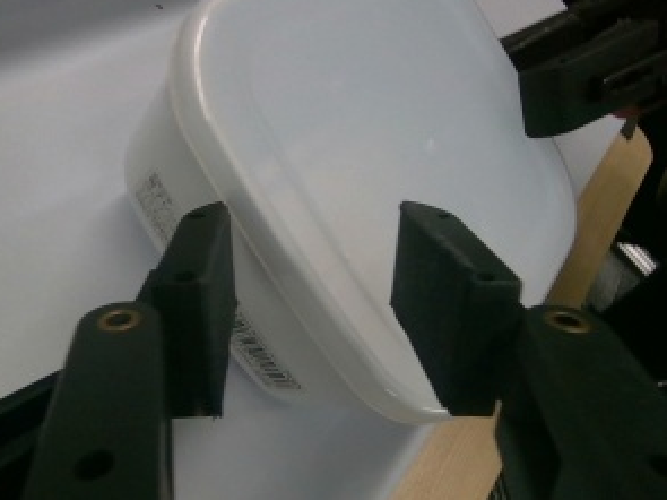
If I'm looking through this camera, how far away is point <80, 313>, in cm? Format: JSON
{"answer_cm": 13.8}
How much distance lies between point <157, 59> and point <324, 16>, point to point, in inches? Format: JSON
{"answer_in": 3.8}
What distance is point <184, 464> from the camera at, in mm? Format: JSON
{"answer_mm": 137}
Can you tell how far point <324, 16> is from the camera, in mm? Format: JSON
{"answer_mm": 126}
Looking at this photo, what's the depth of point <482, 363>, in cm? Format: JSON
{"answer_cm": 7.3}
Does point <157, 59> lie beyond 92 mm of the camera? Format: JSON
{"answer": true}
